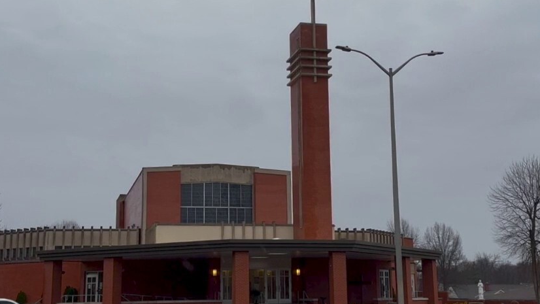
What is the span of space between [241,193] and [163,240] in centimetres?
864

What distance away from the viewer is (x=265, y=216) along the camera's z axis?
4994 cm

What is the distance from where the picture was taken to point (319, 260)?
140ft

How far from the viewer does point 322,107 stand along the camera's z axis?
43.9 m

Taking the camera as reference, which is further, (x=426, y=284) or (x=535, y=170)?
(x=535, y=170)

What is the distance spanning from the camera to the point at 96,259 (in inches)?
1588

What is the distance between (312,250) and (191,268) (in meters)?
9.47

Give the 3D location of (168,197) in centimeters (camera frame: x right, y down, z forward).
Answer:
(-690, 313, 4857)

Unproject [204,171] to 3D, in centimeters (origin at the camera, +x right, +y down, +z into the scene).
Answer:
(-459, 137, 4965)

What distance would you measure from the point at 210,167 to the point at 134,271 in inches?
392

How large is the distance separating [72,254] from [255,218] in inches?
557

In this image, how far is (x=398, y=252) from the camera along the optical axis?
2383cm

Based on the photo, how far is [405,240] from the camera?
178 ft

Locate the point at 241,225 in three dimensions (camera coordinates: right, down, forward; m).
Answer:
(-1.76, 4.57, 44.13)

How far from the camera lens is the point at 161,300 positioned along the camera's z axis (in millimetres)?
42471

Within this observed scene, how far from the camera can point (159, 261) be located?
43.7 meters

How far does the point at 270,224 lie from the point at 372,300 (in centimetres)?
807

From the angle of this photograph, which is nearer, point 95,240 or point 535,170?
point 95,240

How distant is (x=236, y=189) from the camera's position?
50.0 meters

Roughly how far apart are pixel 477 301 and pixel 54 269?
34.9m

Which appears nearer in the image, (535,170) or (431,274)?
(431,274)
